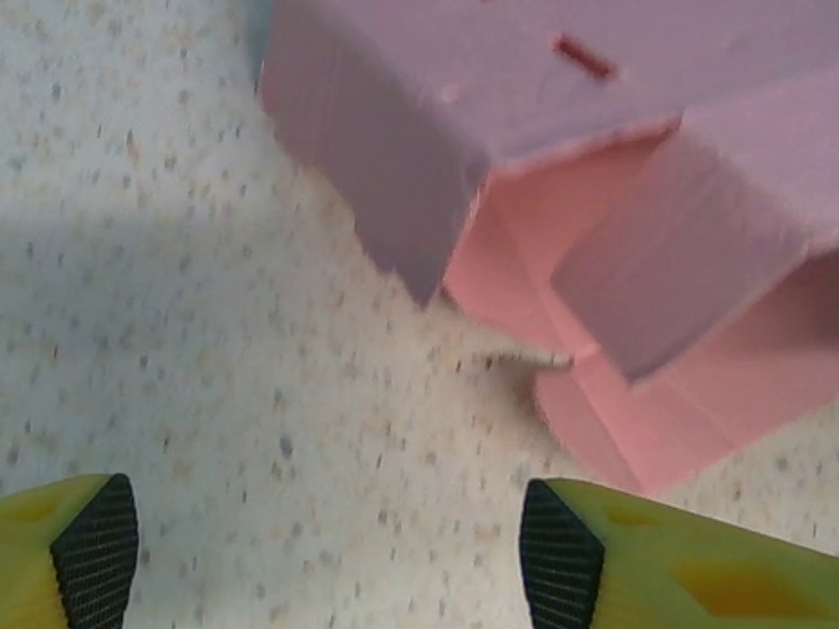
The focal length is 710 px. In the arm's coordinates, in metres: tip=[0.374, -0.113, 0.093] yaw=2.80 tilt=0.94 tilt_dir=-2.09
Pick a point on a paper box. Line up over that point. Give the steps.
Paper box: pixel (613, 131)
Spot straight below the gripper: (250, 549)
Offset right in the image ≈ 0.062 m
Offset up in the image ≈ 0.076 m
Image right, in the arm's axes = (cos(yaw), sin(yaw)) = (cos(2.80), sin(2.80)) = (-0.942, 0.335)
Image up, in the arm's axes = (-sin(yaw), cos(yaw)) = (-0.335, -0.942)
Move = offset right × image right + offset up × image up = 0.062 × (-0.942, 0.335) + 0.076 × (-0.335, -0.942) = (-0.084, -0.051) m
Target = tip + move = (0.374, -0.113) + (-0.084, -0.051) = (0.290, -0.164) m
Length of the move = √((-0.084)² + (-0.051)²) = 0.098 m
Lined up before moving (within 0.02 m)? 0.098 ≥ 0.02, so no
